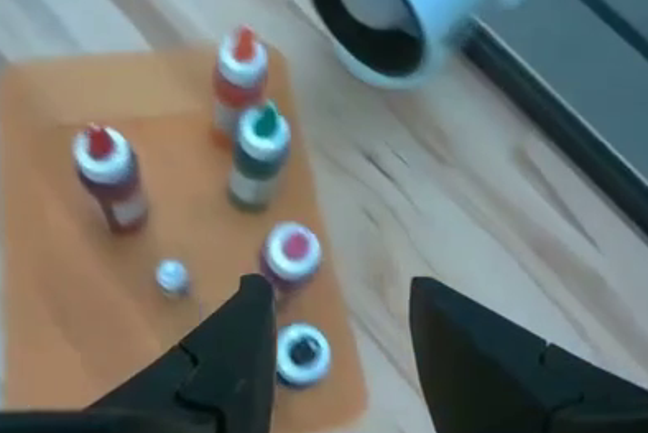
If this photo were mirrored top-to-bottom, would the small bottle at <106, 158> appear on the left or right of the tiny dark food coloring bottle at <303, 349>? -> left
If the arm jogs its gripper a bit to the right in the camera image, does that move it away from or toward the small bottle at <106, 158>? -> away from
